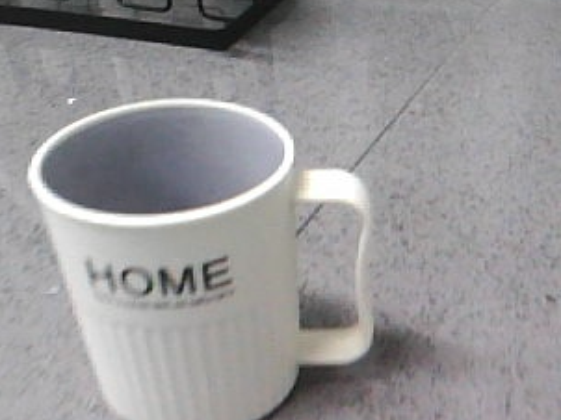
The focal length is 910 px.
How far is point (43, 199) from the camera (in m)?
0.271
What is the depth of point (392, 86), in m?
0.555
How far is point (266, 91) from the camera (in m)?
0.555
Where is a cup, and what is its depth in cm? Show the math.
Position in the image: (166, 197)
Opposite edges: (168, 101), (272, 407)
Apparent size = √((272 - 168)² + (407 - 101)²) = 323 px
Physical size ≈ 11.4 cm
Distance = focal length · physical size / apparent size = 910 · 11.4 / 323 = 32.1 cm
